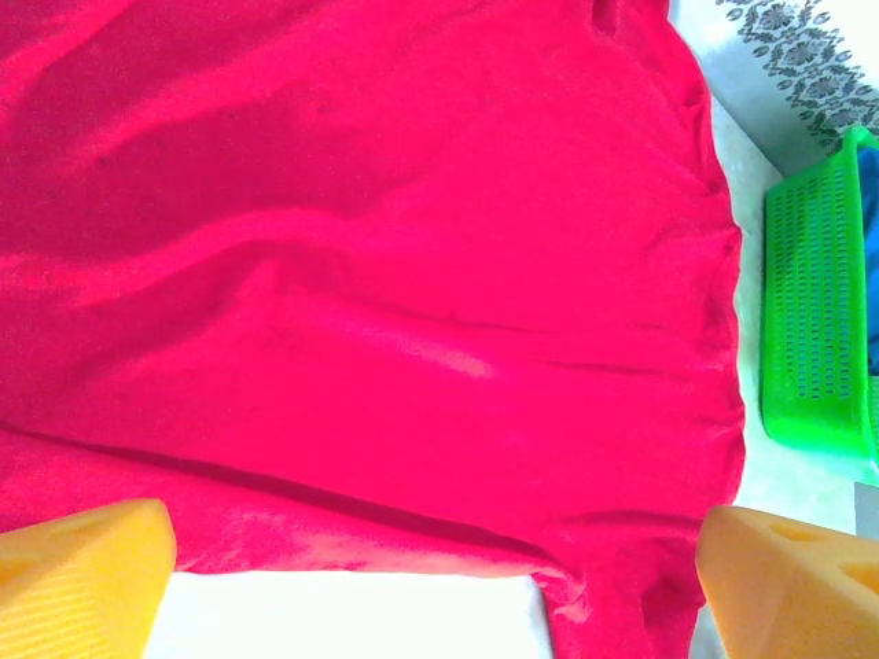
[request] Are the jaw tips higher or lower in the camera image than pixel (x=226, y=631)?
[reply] Higher.
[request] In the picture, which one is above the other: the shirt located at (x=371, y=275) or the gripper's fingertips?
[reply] The shirt located at (x=371, y=275).
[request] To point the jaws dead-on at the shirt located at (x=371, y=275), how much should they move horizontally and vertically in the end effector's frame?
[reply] 3.4 centimeters to the left, 2.6 centimeters down.
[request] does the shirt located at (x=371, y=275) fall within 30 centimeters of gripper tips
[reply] Yes.
